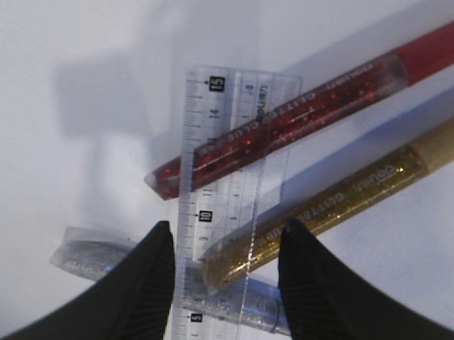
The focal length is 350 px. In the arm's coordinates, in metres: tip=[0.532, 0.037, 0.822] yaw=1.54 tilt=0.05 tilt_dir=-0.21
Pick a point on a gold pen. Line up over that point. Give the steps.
Gold pen: pixel (423, 156)
Spot straight below the gripper: (224, 205)
Offset right in the image ≈ 0.070 m
Offset up in the image ≈ 0.020 m
Image right, in the arm's axes = (cos(yaw), sin(yaw)) = (cos(1.54), sin(1.54)) = (0.031, 1.000)
Image up, in the arm's axes = (-sin(yaw), cos(yaw)) = (-1.000, 0.031)
Move = offset right · image right + offset up · image up = 0.070 · (0.031, 1.000) + 0.020 · (-1.000, 0.031) = (-0.018, 0.071) m
New position = tip + move = (0.532, 0.037) + (-0.018, 0.071) = (0.514, 0.108) m
Length of the move = √((-0.018)² + 0.071²) = 0.073 m
Lined up before the move (within 0.02 m)? 0.073 ≥ 0.02, so no
